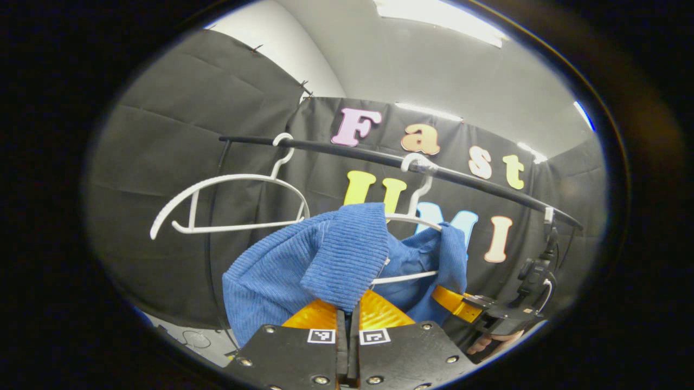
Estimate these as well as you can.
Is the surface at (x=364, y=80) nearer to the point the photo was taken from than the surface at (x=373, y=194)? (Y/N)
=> N.
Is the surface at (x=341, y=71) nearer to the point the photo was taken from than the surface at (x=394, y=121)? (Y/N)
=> N.
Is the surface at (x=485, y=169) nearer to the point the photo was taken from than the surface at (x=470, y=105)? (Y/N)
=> Y.
